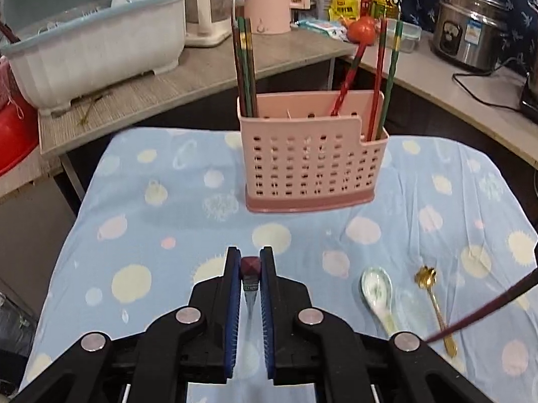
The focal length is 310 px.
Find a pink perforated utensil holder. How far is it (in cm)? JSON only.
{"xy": [306, 160], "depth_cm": 36.8}
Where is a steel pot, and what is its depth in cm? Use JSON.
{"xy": [472, 21], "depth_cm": 66.7}
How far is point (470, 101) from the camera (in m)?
0.623
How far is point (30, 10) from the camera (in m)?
0.533
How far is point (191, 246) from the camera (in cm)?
38.2
